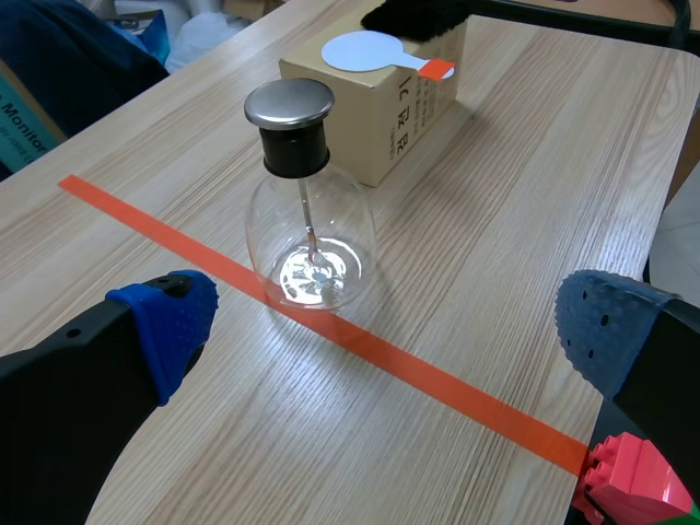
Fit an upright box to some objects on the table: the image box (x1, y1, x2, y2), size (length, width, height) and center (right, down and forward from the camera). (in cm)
1. clear glass bottle: [244, 79, 376, 310]; [8.2, 5.6, 15.4]; [-2.9, -3.0, 28.5] cm

